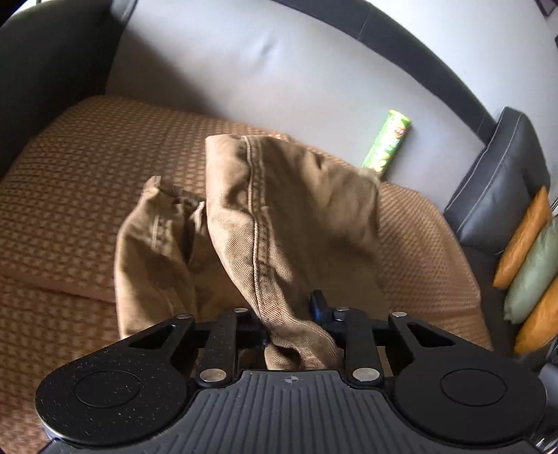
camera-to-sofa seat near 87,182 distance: 28.7 centimeters
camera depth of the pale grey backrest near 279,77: 53.7 centimeters
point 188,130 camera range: 47.0 centimeters
